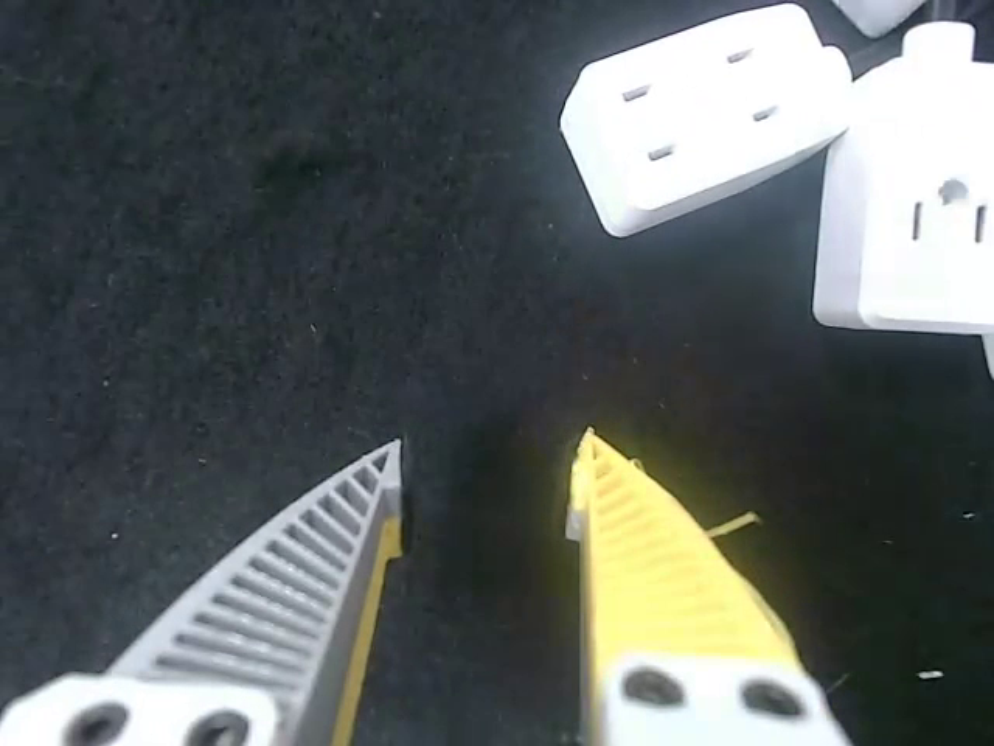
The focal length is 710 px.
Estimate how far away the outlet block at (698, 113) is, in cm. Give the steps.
True size ≈ 5.2 cm
Endpoints: (575, 163), (842, 56)
Size in the image = √((842 − 575)² + (163 − 56)²) = 288 px
Distance = focal length × true size ÷ size in the image = 710 × 5.2 ÷ 288 = 12.8 cm
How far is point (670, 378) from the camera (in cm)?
14.5
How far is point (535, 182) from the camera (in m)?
0.15
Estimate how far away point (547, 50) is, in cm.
14.9
